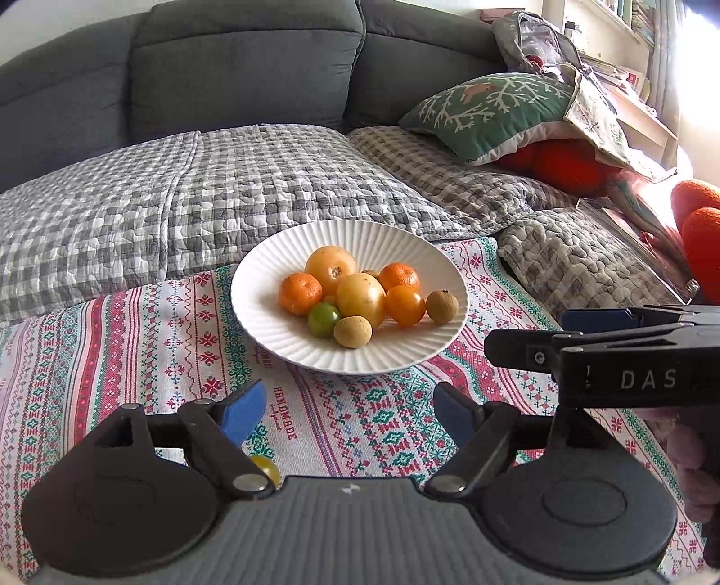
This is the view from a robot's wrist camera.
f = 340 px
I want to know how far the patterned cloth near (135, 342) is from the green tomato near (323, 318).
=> 17.8 centimeters
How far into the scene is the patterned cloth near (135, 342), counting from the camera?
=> 26.3 centimeters
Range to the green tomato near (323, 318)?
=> 26.5 centimeters
